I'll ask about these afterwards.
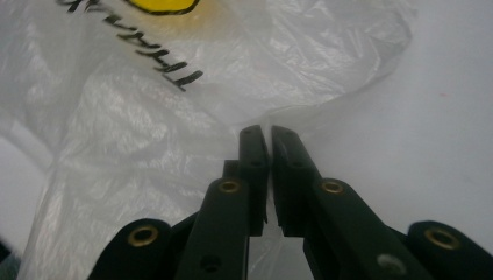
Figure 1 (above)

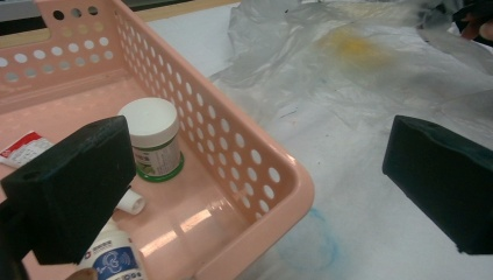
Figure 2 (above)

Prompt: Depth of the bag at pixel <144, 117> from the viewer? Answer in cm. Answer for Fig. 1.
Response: 17.2 cm.

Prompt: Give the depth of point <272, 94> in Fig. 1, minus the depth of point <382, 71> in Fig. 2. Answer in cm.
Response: -18.0 cm.

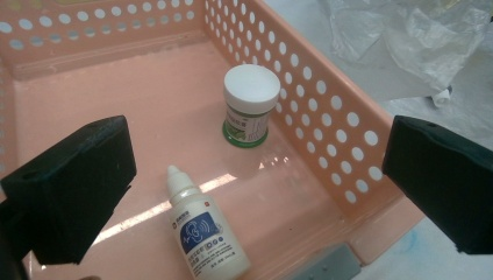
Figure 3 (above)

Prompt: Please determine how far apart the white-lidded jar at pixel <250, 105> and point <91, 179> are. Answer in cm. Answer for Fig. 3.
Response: 11.8 cm.

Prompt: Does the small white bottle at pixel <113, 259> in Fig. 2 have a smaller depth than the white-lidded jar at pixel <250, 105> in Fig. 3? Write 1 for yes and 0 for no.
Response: 1

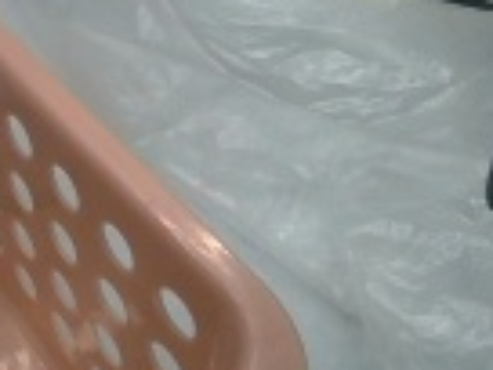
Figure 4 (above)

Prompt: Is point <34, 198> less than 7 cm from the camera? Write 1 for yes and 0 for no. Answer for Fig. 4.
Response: 0

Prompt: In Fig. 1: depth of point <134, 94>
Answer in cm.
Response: 17.7 cm.

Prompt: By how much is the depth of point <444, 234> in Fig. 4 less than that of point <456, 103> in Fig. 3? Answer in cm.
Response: 4.3 cm.

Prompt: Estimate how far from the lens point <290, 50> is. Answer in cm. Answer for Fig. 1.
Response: 18.3 cm.

